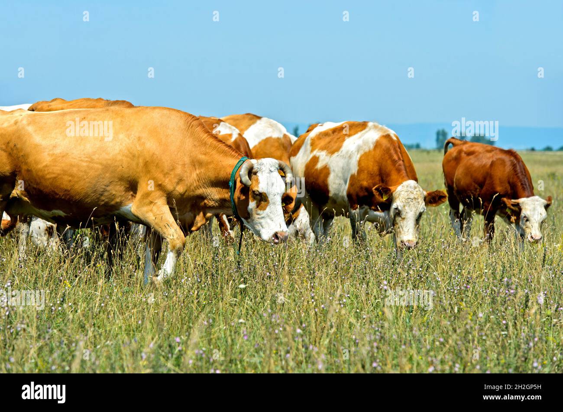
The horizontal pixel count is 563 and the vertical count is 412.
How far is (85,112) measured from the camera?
23.6 feet

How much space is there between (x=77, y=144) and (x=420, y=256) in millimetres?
4351

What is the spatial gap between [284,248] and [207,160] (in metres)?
1.78

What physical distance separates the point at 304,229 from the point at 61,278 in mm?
5322

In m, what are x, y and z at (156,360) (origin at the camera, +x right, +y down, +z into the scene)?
(-0.92, 1.14, 4.47)

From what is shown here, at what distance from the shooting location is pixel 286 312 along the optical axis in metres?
5.64

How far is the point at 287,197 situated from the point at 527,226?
15.1ft

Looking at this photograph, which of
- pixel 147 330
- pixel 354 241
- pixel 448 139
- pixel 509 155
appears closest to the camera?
pixel 147 330

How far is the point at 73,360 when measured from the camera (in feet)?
14.9

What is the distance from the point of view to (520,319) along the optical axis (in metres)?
5.19

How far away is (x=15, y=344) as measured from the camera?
4.56 meters

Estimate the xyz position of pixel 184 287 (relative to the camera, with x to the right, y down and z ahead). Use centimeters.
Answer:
(-101, 84, 629)

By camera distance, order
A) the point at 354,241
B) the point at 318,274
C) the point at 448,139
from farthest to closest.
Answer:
the point at 448,139 → the point at 354,241 → the point at 318,274

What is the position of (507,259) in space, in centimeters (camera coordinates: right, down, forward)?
(286, 68, 766)

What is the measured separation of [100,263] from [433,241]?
16.0 feet

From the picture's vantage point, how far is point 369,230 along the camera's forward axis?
34.6ft

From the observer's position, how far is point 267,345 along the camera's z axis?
4.50 m

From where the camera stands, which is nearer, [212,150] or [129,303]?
[129,303]

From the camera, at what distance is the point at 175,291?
6.20 m

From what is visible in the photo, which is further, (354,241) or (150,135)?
(354,241)

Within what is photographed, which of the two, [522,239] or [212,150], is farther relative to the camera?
[522,239]

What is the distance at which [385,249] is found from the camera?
28.9 ft
